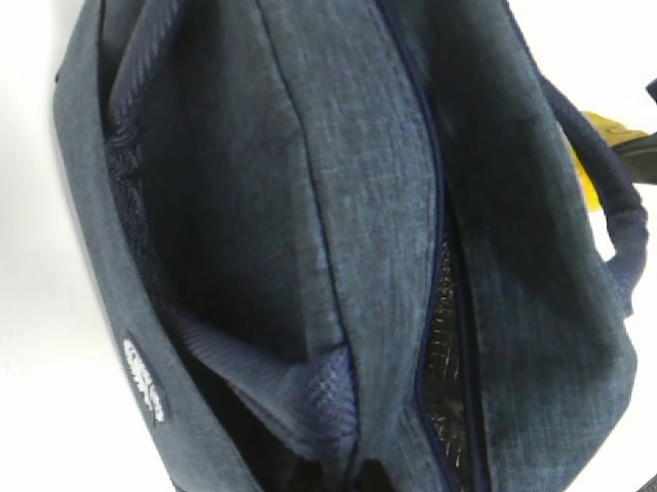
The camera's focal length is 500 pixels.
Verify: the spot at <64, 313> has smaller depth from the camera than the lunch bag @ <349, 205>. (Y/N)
N
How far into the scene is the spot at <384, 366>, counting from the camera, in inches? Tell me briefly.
In this image, the depth of the spot at <384, 366> is roughly 5.5 inches.
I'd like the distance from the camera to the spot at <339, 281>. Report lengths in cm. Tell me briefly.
The spot at <339, 281> is at a depth of 13.8 centimetres.
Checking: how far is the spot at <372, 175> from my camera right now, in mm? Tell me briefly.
From where the picture was taken, the spot at <372, 175> is about 147 millimetres away.
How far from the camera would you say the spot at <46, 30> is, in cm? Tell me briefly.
Along the camera's viewing axis, the spot at <46, 30> is 29.9 centimetres out.
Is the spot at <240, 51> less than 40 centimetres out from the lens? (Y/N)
Y
